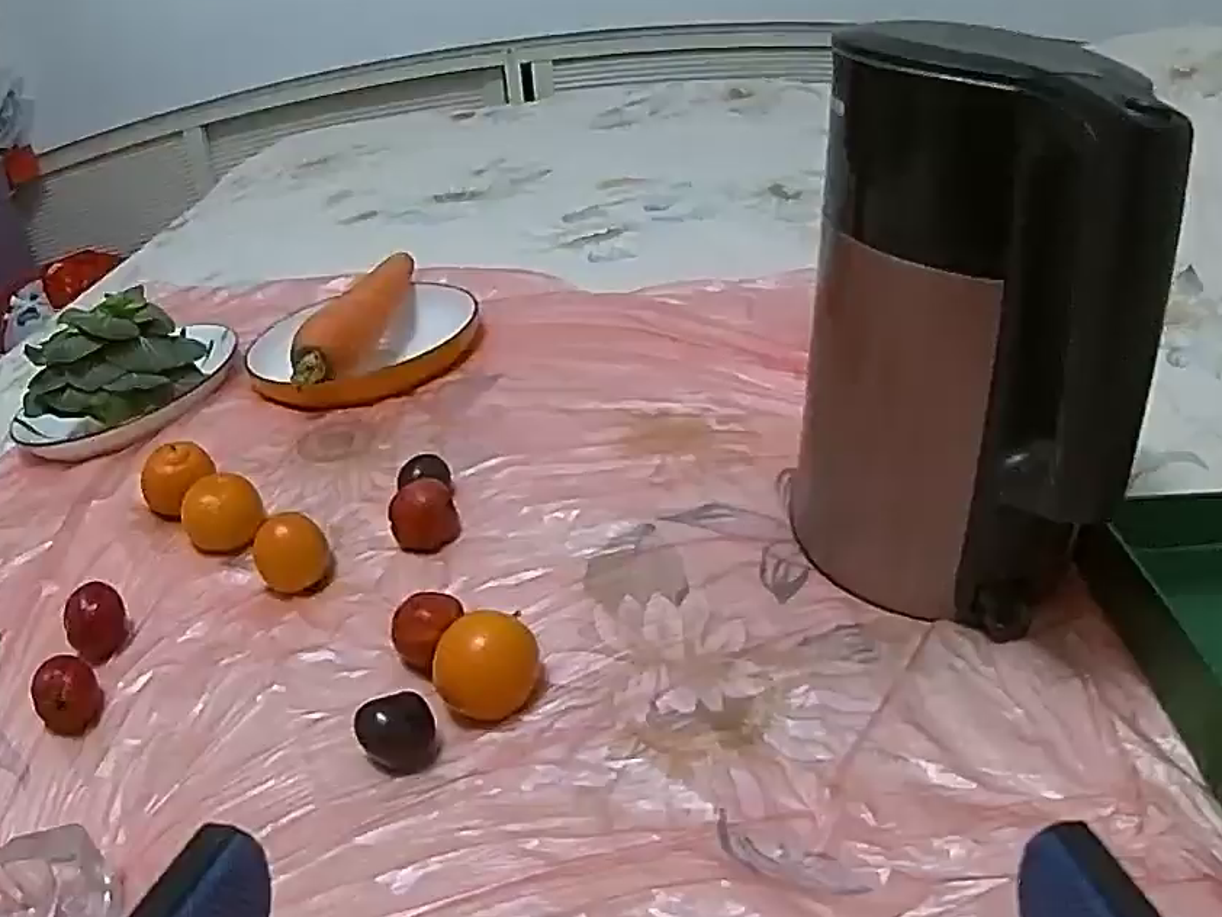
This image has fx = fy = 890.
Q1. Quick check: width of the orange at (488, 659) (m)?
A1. Around 0.041 m across.

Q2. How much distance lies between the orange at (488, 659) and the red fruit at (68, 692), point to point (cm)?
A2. I get 19.3 cm.

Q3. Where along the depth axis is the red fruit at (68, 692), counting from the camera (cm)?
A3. It's 32.5 cm away.

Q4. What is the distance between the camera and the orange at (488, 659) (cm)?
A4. Depth: 31.9 cm.

